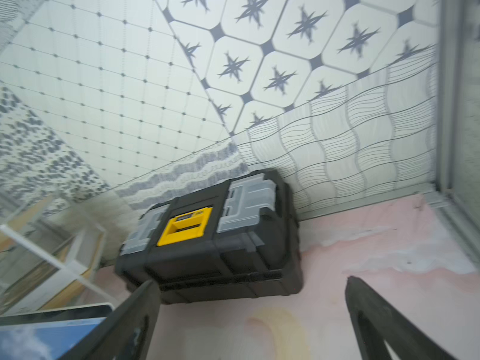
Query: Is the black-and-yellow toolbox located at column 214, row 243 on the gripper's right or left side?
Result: Left
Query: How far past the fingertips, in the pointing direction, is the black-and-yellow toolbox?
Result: 0.202 m
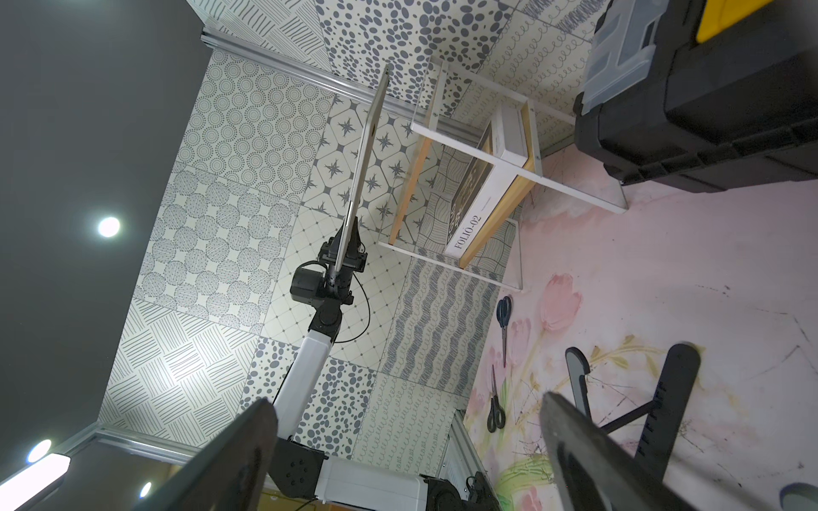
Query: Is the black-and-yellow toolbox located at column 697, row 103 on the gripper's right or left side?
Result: Right
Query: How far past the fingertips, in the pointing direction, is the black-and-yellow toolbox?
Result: 0.175 m
